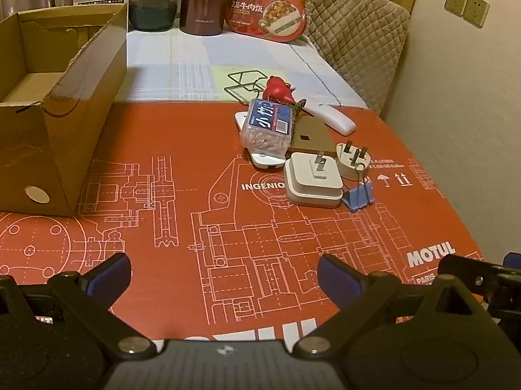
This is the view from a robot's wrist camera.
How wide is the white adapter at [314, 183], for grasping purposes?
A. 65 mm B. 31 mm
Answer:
A
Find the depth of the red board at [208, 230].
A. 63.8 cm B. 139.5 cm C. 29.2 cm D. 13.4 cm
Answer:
C
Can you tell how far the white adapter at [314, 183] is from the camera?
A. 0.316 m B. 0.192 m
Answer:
A
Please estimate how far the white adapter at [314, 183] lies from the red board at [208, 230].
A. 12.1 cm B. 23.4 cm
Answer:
A
